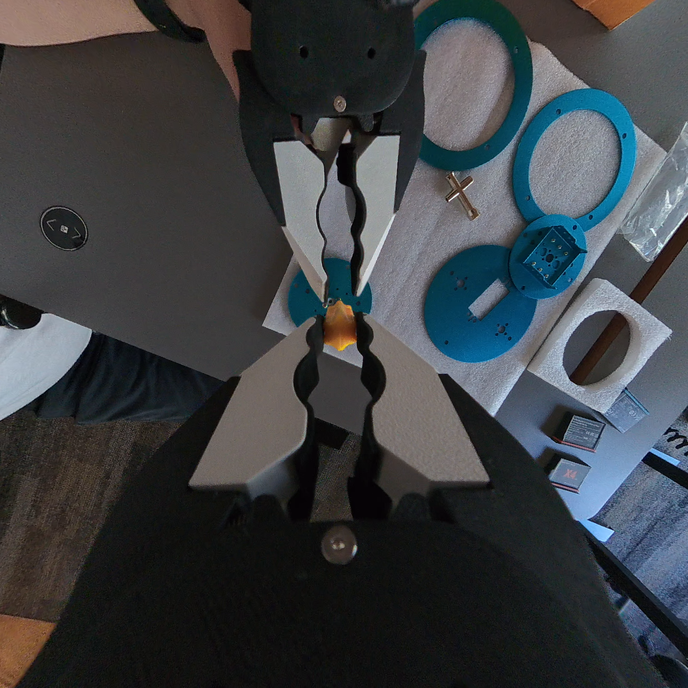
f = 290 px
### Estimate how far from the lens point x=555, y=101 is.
250 millimetres

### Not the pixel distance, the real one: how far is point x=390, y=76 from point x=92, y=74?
237 millimetres

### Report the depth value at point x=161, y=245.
252 millimetres

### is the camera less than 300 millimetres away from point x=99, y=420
no

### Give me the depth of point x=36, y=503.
1078 millimetres

